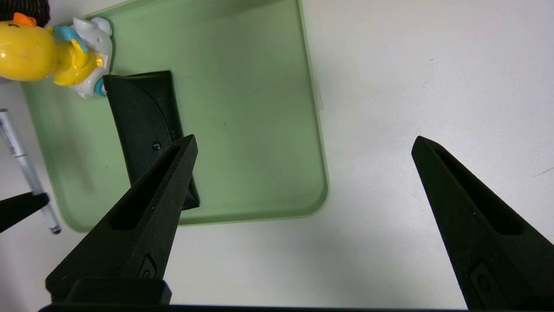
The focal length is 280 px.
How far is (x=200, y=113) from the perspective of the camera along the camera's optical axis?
1.066ft

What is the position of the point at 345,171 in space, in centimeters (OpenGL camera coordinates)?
(7.0, -1.4, -29.9)

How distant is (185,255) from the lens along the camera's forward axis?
1.210ft

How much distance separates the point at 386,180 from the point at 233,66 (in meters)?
0.203

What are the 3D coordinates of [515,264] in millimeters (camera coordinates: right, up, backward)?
(51, -23, -61)

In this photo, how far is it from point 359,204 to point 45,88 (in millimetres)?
429

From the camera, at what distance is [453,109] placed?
26.4cm

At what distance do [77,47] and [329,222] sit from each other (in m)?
0.324

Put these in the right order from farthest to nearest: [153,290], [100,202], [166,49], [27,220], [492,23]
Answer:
[27,220]
[100,202]
[166,49]
[492,23]
[153,290]

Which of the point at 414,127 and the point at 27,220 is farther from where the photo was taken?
the point at 27,220

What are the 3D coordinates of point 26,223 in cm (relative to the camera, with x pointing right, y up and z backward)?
(-39.1, -10.2, -43.1)

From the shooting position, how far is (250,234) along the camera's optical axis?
1.114 ft

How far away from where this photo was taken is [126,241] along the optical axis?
0.072 metres

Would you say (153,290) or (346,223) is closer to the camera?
(153,290)

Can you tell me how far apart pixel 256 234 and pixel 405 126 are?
20.4 centimetres

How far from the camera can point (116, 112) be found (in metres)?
0.308

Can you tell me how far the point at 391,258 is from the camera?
0.303 m

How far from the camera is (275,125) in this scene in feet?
1.005

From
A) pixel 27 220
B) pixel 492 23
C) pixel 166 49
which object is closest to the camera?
pixel 492 23

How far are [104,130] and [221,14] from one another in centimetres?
21.2

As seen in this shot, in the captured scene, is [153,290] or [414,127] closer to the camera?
[153,290]

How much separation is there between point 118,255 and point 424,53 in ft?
0.945

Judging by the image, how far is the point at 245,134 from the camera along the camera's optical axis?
12.45 inches
